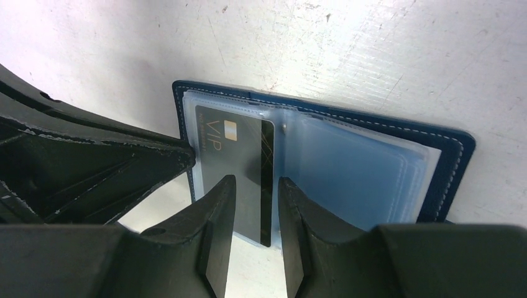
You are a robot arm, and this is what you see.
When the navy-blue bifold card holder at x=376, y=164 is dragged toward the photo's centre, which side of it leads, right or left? left
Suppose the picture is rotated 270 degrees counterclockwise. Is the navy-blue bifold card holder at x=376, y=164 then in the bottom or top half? bottom
